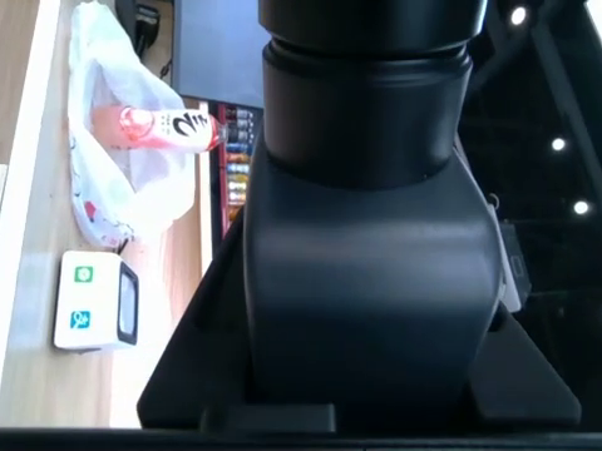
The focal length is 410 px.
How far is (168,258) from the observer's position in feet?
2.785

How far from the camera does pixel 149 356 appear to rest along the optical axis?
0.774 metres

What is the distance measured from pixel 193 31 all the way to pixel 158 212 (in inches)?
19.96

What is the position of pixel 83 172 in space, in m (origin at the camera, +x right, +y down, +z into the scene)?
(-0.238, -0.058, 0.454)

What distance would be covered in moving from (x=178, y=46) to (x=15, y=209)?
70.6 centimetres

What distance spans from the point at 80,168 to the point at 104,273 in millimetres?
122

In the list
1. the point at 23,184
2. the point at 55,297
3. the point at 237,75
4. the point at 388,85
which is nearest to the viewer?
the point at 388,85

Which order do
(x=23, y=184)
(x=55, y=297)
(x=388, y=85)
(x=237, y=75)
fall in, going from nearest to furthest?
(x=388, y=85) → (x=23, y=184) → (x=55, y=297) → (x=237, y=75)

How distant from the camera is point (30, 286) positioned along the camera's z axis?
0.353 m

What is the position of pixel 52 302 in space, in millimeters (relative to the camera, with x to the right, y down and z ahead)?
(-242, 75, 404)

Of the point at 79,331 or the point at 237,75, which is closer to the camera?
the point at 79,331

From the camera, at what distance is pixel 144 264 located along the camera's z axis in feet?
2.742

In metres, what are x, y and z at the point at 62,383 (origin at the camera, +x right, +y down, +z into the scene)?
(-0.250, 0.166, 0.434)

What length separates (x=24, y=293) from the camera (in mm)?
338

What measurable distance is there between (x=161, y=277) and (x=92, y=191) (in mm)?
388

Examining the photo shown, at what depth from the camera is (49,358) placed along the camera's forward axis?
1.305ft

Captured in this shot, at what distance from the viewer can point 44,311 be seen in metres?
0.382

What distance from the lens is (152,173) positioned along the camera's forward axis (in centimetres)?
68.8

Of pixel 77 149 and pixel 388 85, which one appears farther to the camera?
pixel 77 149

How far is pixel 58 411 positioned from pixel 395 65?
0.496 metres

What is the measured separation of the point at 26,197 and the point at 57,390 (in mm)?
205

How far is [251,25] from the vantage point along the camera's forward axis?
38.46 inches
